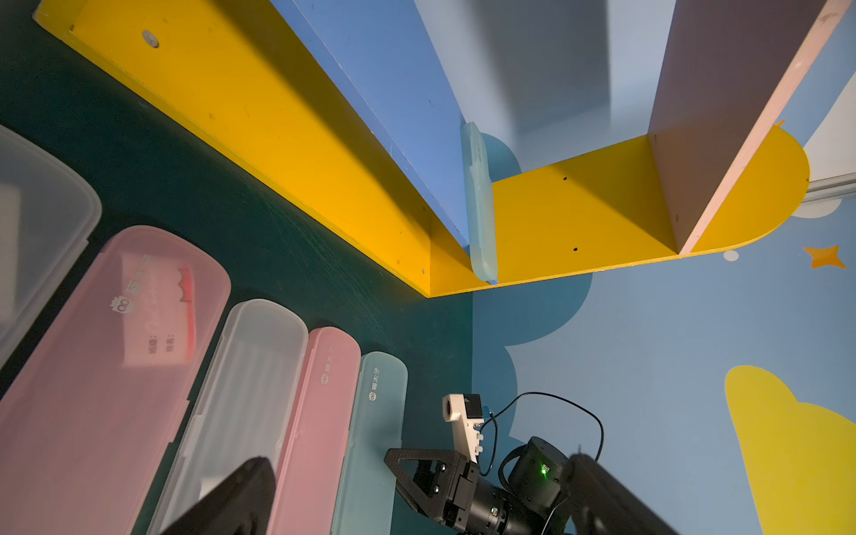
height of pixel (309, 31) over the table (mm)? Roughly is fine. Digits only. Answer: 141
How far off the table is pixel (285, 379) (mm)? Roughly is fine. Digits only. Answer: 15
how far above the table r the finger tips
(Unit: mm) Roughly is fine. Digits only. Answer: 212
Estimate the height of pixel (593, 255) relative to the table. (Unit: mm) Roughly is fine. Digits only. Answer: 292
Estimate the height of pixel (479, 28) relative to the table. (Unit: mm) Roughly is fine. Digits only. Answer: 180
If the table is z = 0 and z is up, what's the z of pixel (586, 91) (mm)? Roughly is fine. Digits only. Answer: 316
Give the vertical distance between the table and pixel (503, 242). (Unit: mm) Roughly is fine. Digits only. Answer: 155
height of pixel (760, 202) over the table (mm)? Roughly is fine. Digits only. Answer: 484
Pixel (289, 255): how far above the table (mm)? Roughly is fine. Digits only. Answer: 0
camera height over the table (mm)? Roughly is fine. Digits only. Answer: 261
